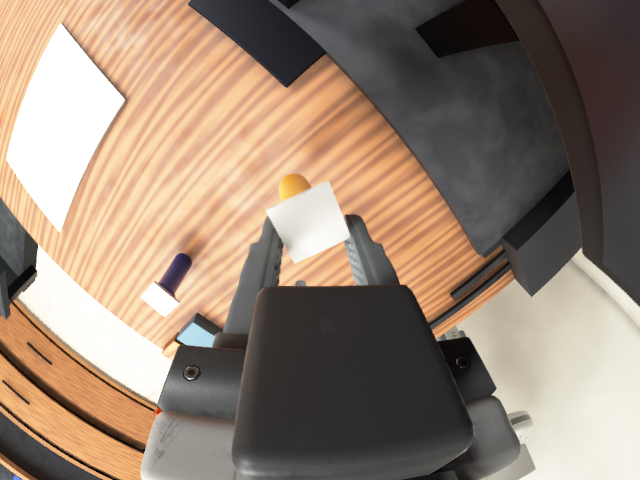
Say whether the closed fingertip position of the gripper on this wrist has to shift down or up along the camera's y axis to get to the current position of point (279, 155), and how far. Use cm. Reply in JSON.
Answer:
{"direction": "up", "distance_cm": 7.5}

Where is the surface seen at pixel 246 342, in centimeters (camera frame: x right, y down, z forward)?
(-2.1, 3.0, 7.2)

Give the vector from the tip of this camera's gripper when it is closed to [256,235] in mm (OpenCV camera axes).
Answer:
(-68, 4, 125)

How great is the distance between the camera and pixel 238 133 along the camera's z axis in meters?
0.24

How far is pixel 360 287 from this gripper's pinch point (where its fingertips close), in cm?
12.0

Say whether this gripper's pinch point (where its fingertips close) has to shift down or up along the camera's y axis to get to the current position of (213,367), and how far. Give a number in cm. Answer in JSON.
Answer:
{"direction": "down", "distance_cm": 3.9}

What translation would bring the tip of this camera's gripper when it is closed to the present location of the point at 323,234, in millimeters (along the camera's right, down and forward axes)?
(6, 6, -28)

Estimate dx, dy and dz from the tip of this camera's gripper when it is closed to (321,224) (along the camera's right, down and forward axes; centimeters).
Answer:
(0.5, 0.1, -3.1)

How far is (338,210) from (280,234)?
32 millimetres

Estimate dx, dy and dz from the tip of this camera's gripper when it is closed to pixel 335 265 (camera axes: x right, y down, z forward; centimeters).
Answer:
(2.2, 4.0, 15.0)

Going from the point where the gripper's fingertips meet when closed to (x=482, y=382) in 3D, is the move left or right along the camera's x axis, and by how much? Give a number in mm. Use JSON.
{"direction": "right", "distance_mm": 44}

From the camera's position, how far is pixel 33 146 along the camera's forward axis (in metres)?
0.20

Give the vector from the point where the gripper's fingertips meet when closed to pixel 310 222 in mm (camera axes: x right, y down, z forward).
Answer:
(-1, 0, -33)

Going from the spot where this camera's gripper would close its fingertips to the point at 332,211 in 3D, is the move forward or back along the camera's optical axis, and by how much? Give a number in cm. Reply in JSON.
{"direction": "back", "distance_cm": 3.3}

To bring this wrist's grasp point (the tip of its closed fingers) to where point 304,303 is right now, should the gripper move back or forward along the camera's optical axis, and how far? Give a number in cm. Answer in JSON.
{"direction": "back", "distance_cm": 12.2}

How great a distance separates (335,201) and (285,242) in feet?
0.11

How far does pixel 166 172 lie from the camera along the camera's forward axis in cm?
25.0

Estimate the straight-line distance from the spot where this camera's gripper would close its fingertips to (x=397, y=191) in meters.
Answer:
0.15

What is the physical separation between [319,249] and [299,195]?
0.107ft

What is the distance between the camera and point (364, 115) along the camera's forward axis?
23.7 cm
